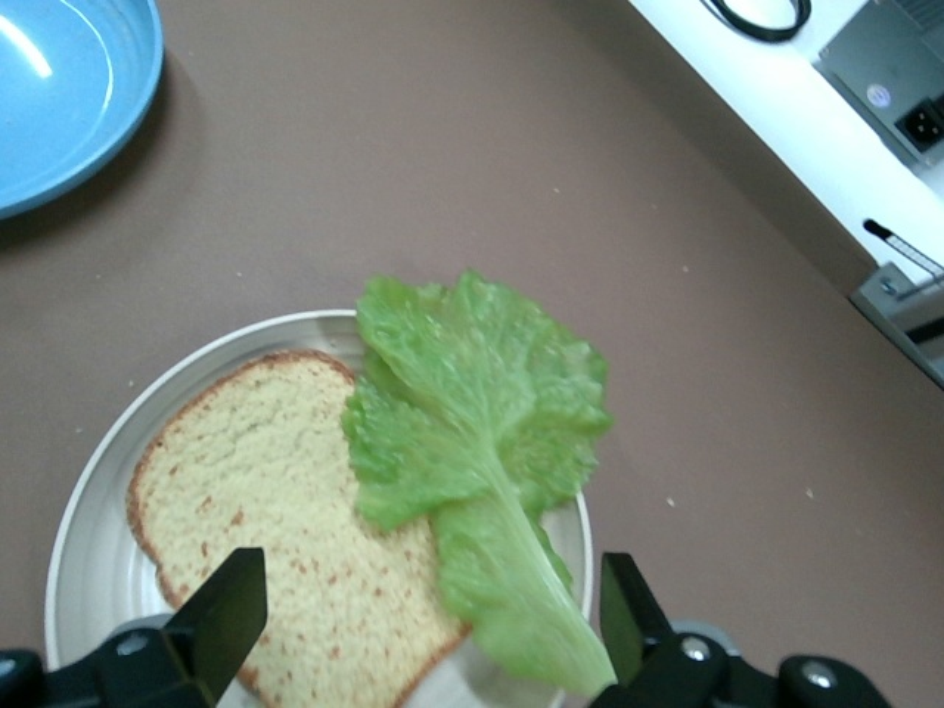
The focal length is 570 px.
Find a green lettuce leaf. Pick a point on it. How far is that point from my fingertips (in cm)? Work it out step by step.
Where the fingertips would meet: pixel (437, 564), depth: about 16.4 cm
Green lettuce leaf: pixel (474, 421), depth: about 23.0 cm
Ahead = object depth - fingertip depth = 23.0 - 16.4 = 6.6 cm
Right of the fingertips: about 1.0 cm
Down from the fingertips: about -3.4 cm
Total distance = sqrt(ahead^2 + right^2 + down^2) = sqrt(6.6^2 + 1.0^2 + (-3.4)^2) = 7.5 cm
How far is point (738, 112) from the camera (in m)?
0.403
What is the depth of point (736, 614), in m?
0.274
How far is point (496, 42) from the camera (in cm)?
37.3
